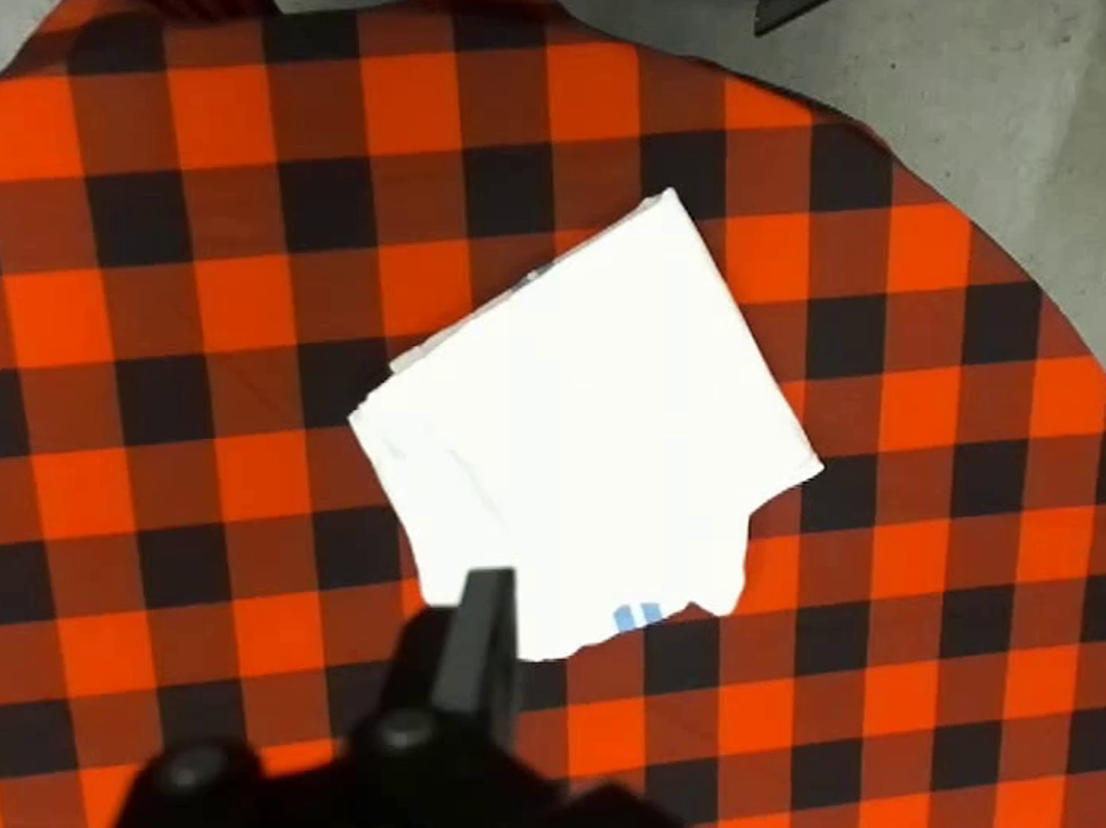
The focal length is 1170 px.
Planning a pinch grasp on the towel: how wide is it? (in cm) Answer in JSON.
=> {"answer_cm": 19.5}
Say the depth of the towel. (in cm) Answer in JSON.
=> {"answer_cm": 56.8}
